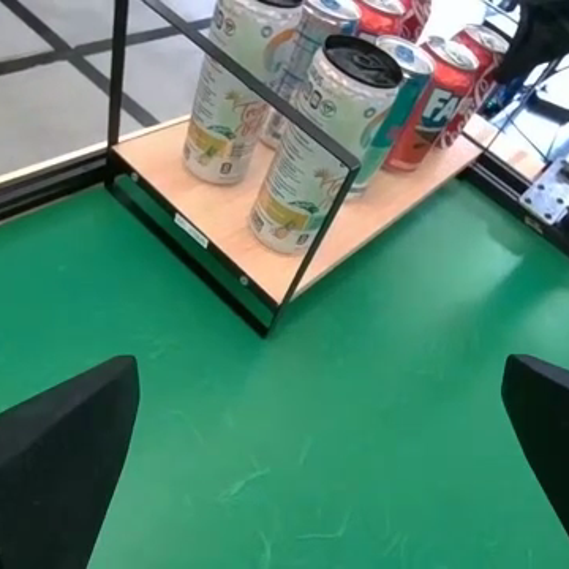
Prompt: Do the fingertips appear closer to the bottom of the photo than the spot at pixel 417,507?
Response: no

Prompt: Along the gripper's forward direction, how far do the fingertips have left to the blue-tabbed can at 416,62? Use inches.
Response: 13.6

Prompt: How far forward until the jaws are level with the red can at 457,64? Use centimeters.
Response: 40.3

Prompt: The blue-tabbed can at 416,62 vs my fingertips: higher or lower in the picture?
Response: higher

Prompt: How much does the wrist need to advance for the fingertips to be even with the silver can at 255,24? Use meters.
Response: 0.274

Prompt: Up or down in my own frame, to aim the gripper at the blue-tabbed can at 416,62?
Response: up

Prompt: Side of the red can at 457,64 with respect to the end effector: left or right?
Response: right

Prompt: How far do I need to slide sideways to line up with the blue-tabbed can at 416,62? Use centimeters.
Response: 10.1 right

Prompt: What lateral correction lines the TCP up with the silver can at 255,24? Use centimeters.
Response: 2.4 left

